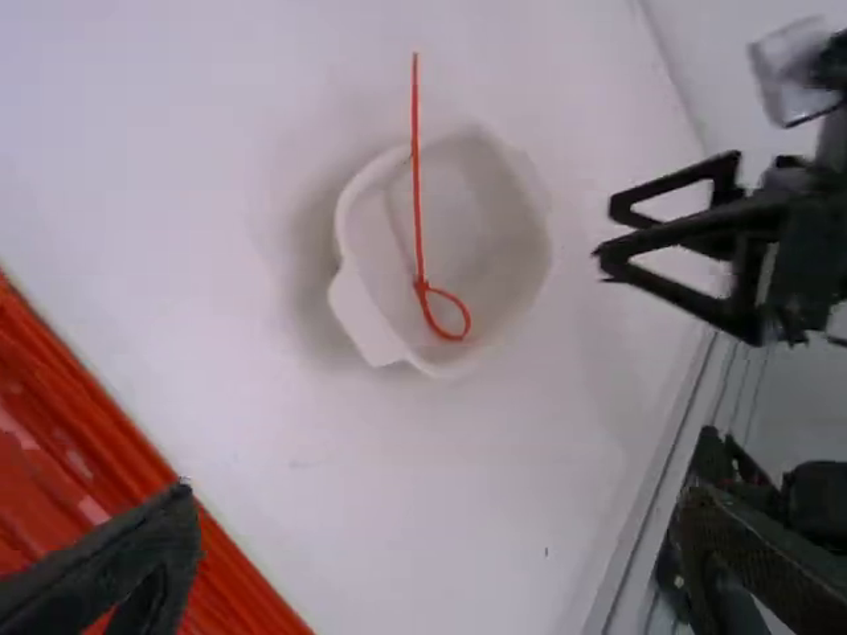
The white bowl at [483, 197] sideways from the fingers: how far?
(A) 4.0 cm to the left (B) 4.0 cm to the right
(B)
Guess how far the white bowl is from the lens.
(A) 5.1 cm (B) 42.6 cm (C) 10.3 cm (D) 21.0 cm
(B)
